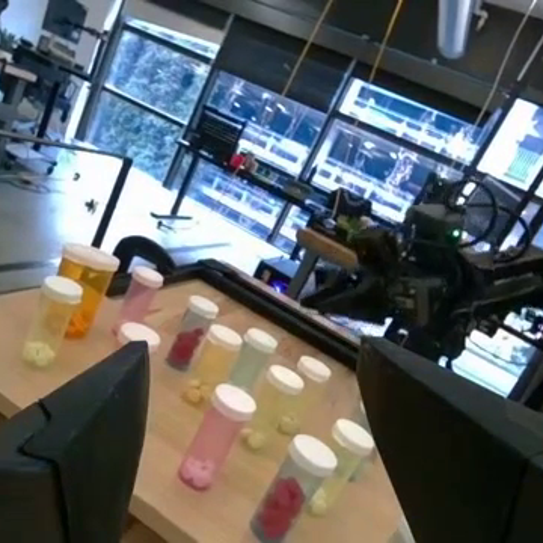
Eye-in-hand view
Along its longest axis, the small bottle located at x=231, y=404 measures 6.6 cm.
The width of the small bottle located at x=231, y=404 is 2.2 cm.
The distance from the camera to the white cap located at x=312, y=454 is 27.0 cm.
